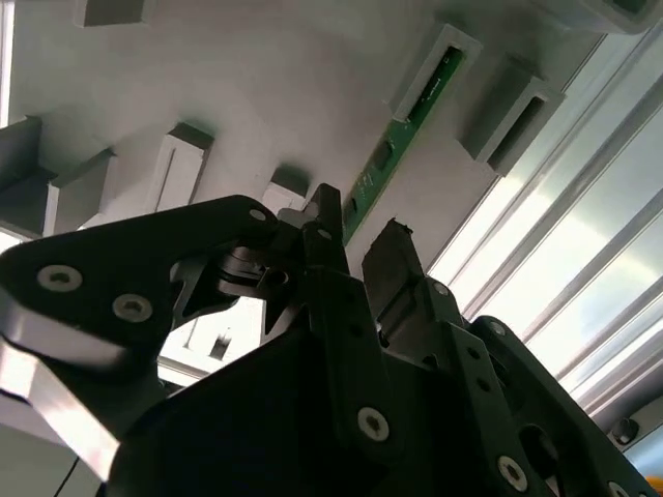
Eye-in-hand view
Question: depth from camera for the point at [70, 274]
Options: 13 centimeters | 4 centimeters | 7 centimeters
Answer: 7 centimeters

Question: How far is the point at [621, 279] from me, looking through this camera?
Options: 9 centimeters | 22 centimeters | 14 centimeters
Answer: 22 centimeters

Question: I'm trying to tell which is farther from the camera, the point at [259, 452] or the point at [306, 193].
Options: the point at [306, 193] | the point at [259, 452]
Answer: the point at [306, 193]

